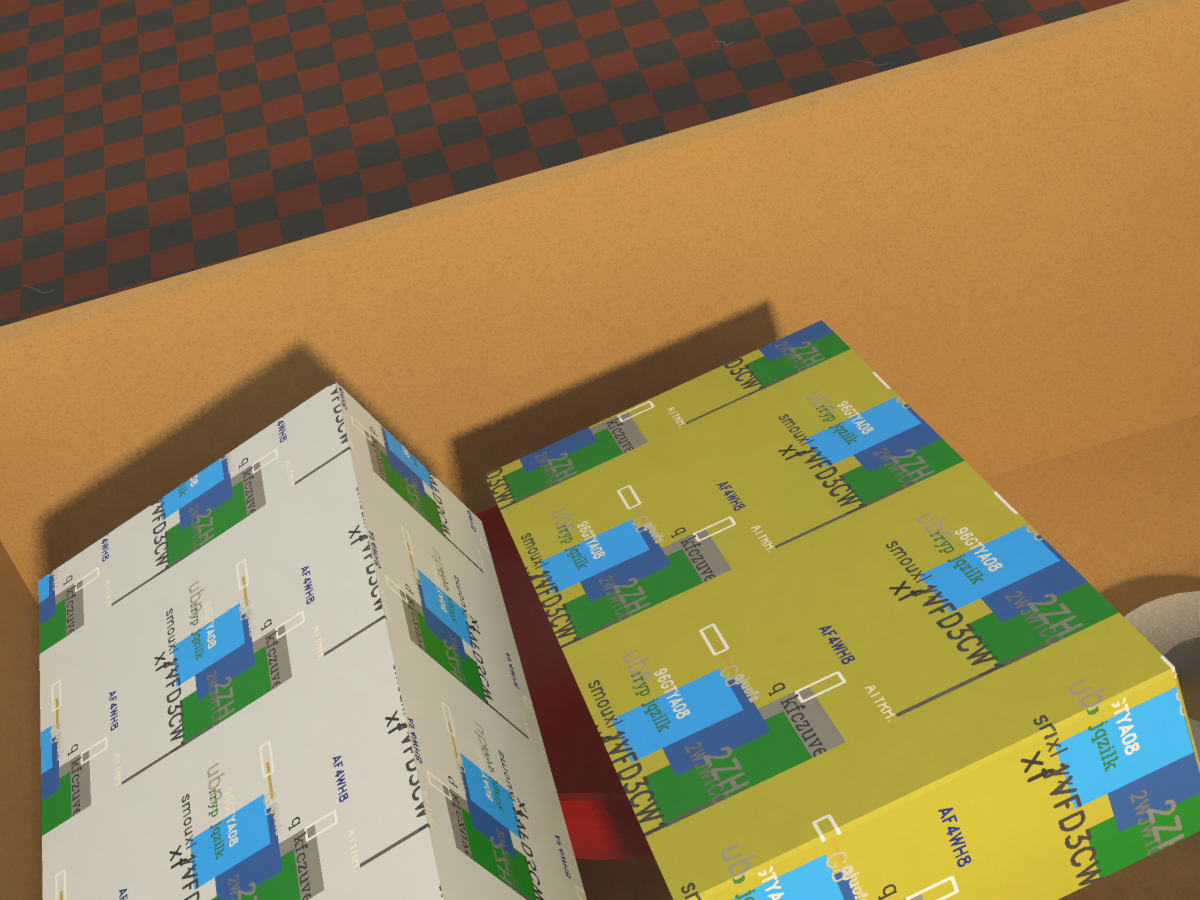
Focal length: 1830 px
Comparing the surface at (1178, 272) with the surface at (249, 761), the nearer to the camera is the surface at (249, 761).
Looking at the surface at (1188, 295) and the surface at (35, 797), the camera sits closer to the surface at (35, 797).
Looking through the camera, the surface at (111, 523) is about 54.6 centimetres away.
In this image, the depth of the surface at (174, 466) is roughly 53.7 centimetres.
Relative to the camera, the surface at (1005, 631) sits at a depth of 35.4 centimetres.
